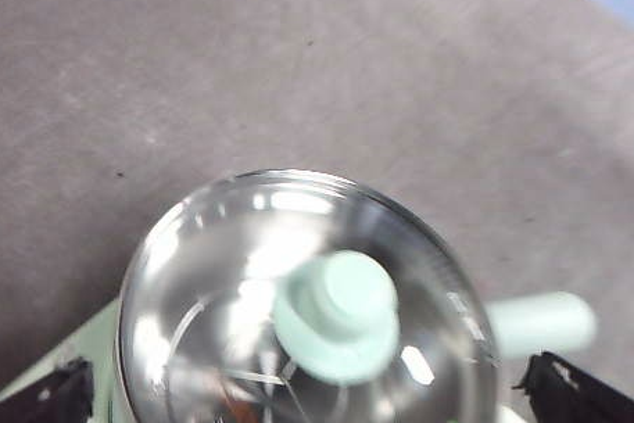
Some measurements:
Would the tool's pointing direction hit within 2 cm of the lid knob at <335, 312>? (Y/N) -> N.
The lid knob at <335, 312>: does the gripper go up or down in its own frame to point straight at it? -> down
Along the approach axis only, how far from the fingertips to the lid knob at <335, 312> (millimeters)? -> 88
